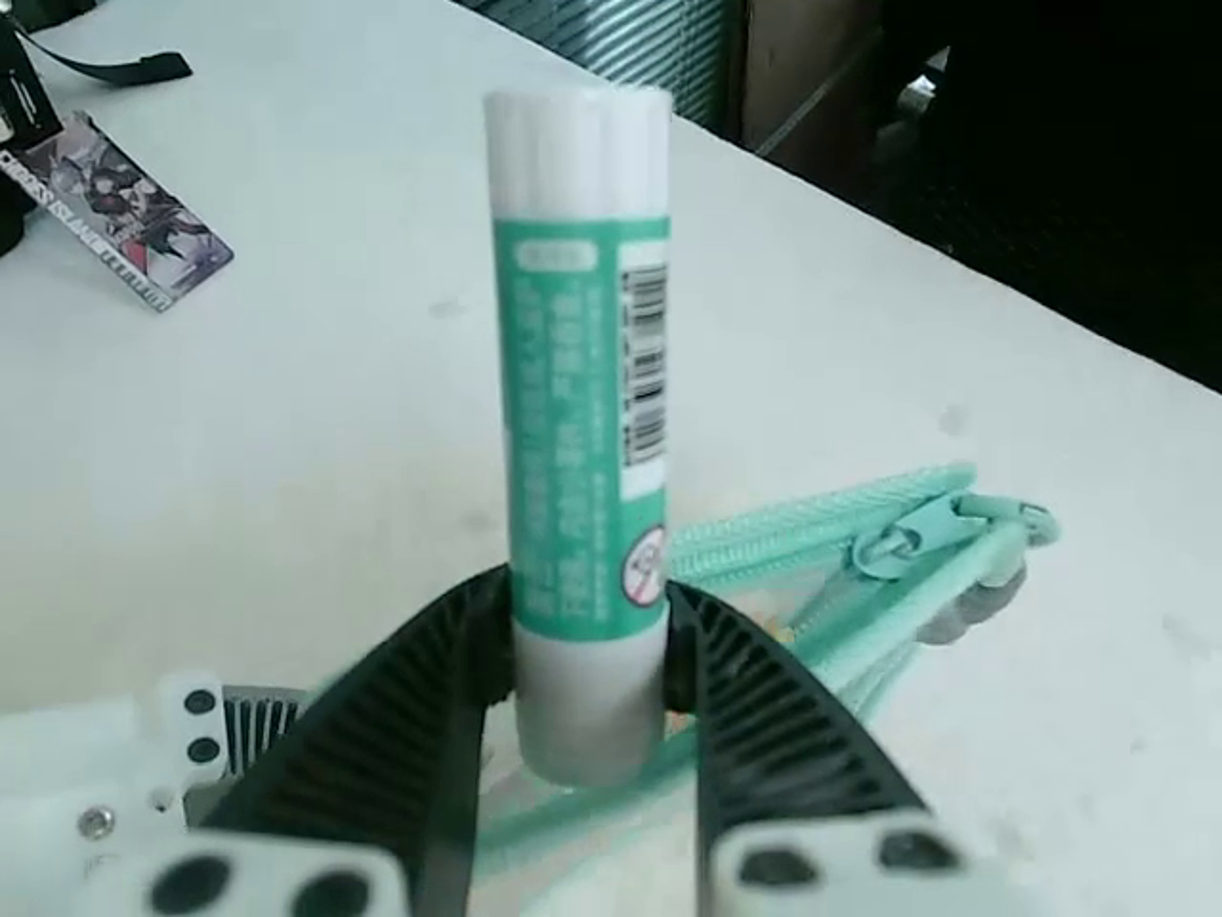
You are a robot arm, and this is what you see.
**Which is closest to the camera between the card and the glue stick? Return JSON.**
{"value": "glue stick"}

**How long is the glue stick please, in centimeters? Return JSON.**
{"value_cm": 9.3}

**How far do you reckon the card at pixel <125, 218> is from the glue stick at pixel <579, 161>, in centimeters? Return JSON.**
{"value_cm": 42.2}

